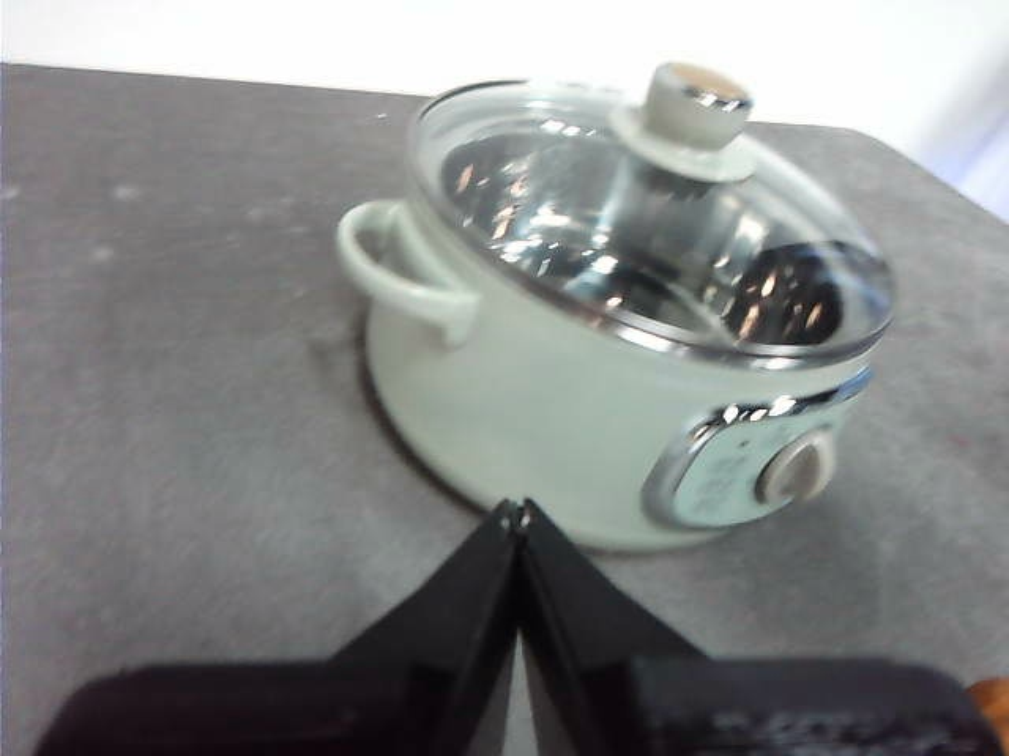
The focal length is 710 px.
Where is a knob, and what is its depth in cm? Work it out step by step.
Pixel: (800, 471)
Edge pixels: (755, 492), (834, 453)
Apparent size = sqrt((834 - 755)^2 + (492 - 453)^2) = 88 px
Real size: about 3.6 cm
Depth = focal length * real size / apparent size = 710 * 3.6 / 88 = 29.0 cm
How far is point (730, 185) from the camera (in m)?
0.318
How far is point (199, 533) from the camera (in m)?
0.311
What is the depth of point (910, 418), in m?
0.519
